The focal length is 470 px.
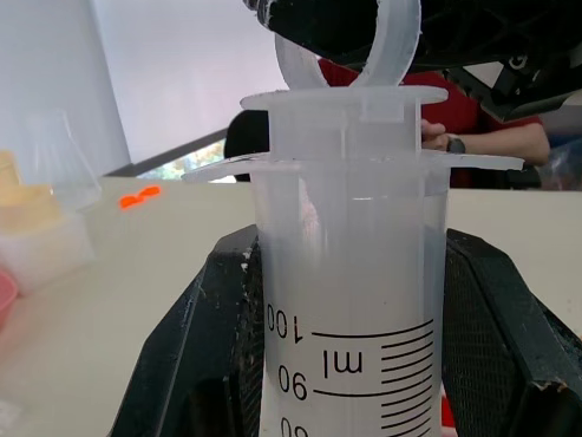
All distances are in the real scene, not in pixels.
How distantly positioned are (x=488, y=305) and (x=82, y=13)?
96.1 cm

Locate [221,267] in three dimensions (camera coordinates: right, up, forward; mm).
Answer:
(-12, -9, 82)

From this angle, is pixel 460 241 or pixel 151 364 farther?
pixel 460 241

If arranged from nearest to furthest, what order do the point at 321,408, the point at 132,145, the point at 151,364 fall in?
the point at 151,364 → the point at 321,408 → the point at 132,145

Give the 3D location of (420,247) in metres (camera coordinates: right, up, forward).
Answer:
(0.023, -0.005, 0.081)

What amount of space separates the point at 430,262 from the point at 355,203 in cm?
1.8

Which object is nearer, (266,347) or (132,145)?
(266,347)

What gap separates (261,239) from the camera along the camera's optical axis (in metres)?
0.090

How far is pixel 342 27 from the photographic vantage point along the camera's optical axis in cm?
8.4

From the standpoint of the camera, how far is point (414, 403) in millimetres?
86

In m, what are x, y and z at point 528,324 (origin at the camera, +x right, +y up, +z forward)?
(0.034, -0.015, 0.065)

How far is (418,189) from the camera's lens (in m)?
0.079

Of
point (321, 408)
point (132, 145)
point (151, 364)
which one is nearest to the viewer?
point (151, 364)

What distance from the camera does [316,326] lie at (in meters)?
0.082

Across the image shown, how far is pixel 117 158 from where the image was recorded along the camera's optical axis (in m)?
0.905

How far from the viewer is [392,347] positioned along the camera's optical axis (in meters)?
0.081

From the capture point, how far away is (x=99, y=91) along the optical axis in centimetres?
87.4

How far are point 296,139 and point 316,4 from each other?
0.025 meters

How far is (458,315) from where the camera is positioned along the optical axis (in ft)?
0.266

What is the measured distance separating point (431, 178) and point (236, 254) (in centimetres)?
3.7

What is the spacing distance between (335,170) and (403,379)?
3.9cm

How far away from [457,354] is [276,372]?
3.4 centimetres
